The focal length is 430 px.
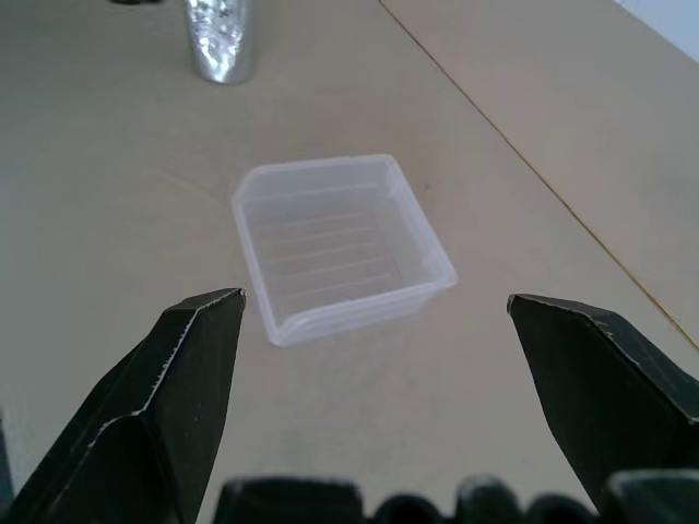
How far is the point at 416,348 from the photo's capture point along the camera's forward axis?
0.253m

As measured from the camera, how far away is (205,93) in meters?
0.339

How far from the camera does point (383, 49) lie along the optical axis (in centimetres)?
42.1

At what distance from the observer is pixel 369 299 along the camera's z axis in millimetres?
247

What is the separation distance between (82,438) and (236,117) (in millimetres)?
310

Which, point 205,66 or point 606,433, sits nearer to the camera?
point 606,433

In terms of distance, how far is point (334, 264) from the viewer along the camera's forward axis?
0.893 feet

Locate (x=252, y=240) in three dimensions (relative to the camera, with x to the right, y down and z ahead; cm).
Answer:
(-5.7, -1.3, 26.7)

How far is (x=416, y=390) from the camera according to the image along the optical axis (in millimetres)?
240

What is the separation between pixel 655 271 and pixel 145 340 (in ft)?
1.213

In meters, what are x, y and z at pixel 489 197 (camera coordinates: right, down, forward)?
(0.112, -0.050, 0.334)

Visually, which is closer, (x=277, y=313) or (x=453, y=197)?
(x=277, y=313)

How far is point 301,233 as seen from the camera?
0.916 ft

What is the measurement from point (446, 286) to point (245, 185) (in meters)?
0.148

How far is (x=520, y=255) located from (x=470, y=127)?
0.138 m

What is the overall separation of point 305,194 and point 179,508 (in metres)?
0.245

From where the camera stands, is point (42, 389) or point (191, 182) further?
point (191, 182)

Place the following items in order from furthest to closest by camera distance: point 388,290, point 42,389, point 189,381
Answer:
point 388,290 → point 42,389 → point 189,381

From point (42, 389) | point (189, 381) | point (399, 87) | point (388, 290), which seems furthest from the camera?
point (399, 87)

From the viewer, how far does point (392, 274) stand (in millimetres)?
276

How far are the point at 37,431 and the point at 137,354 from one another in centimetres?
17.7

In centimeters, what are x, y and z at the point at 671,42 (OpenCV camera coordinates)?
(42.8, -29.0, 56.3)

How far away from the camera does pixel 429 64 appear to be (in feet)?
1.388
